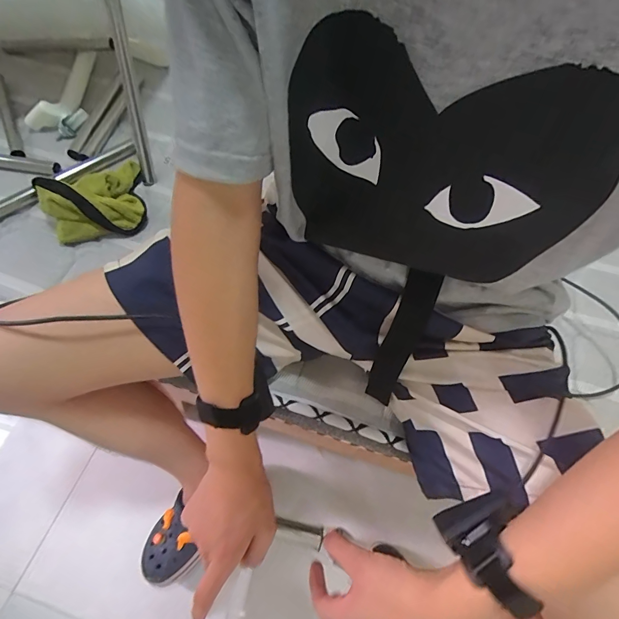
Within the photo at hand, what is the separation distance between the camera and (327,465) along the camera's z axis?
0.828 meters

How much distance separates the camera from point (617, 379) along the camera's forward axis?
0.503 meters

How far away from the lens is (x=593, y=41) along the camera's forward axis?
17.5 centimetres

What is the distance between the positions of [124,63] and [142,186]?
17.6 cm

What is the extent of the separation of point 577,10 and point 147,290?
39.0 cm

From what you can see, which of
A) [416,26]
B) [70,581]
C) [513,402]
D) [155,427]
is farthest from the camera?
[70,581]

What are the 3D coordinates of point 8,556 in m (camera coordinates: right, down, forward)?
(-0.577, 0.473, 0.721)

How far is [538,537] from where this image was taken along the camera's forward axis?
0.270m

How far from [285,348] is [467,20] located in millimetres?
346

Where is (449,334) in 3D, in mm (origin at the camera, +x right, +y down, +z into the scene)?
(138, 25, 373)

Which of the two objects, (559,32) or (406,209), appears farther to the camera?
(406,209)

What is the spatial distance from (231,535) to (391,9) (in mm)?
422

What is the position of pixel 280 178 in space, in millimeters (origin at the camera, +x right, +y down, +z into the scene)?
(-23, -105, 301)

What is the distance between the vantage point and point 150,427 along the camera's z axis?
501mm

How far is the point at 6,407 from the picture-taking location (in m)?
0.427

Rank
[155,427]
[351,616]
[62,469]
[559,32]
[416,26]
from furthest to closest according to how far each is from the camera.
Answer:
[62,469] > [155,427] > [351,616] > [416,26] > [559,32]

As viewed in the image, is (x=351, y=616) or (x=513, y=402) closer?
(x=351, y=616)

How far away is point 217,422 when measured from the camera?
0.341 metres

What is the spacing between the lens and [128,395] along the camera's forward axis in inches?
18.86

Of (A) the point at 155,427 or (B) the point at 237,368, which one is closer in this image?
(B) the point at 237,368

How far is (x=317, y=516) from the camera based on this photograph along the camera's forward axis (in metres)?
0.755

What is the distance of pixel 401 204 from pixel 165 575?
715 mm

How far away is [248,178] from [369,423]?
336mm
